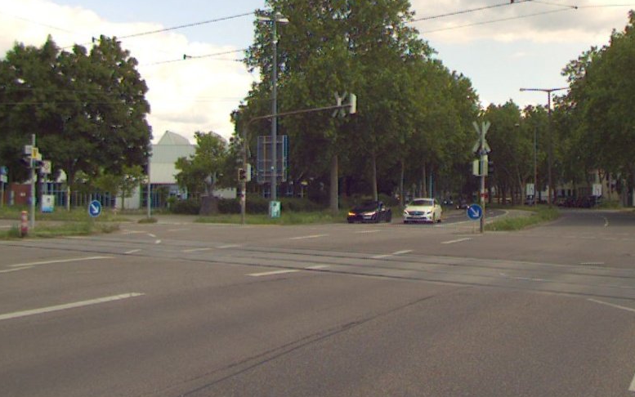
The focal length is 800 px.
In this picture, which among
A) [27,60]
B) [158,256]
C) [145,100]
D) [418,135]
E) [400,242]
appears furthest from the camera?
[418,135]

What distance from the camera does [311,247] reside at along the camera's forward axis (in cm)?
1951

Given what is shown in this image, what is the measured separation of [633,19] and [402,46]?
1507cm

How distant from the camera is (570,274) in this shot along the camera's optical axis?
544 inches

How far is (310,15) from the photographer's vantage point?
52677 millimetres

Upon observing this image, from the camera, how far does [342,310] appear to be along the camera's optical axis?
365 inches

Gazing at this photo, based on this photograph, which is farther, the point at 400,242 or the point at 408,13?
the point at 408,13

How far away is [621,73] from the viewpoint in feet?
158

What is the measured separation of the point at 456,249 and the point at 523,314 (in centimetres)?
1036

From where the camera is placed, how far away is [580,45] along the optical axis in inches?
2812

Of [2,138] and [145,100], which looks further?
[145,100]

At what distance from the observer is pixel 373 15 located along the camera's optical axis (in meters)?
53.2

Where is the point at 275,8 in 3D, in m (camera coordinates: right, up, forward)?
(-2.42, 10.53, 46.12)

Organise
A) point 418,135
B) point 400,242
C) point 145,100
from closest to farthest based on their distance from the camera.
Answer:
point 400,242 → point 145,100 → point 418,135

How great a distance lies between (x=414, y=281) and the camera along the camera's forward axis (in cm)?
1225

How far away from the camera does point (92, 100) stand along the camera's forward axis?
57.0m

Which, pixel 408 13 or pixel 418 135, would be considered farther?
pixel 418 135

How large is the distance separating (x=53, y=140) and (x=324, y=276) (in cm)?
4688

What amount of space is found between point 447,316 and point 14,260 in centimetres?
941

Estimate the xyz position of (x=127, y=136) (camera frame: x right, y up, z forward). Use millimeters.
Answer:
(-15462, 4853, 65531)

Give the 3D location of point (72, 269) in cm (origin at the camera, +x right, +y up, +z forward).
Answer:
(-409, -113, 1353)

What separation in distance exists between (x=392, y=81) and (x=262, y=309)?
41.9 metres

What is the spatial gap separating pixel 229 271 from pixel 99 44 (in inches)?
2023
